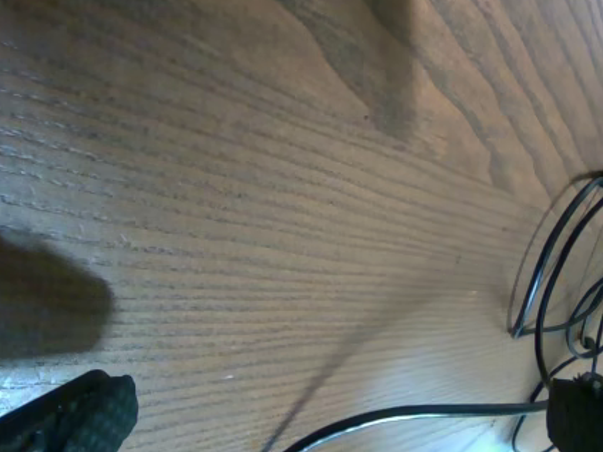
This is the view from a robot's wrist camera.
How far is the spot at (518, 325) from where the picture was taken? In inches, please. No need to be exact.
12 inches
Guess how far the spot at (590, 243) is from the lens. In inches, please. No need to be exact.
14 inches
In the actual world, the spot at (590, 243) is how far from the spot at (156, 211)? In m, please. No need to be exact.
0.36 meters
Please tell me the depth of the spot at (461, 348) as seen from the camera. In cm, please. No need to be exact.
26 centimeters
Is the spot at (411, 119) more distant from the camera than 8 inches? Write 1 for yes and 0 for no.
0
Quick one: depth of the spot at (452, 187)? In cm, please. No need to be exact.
18 centimeters
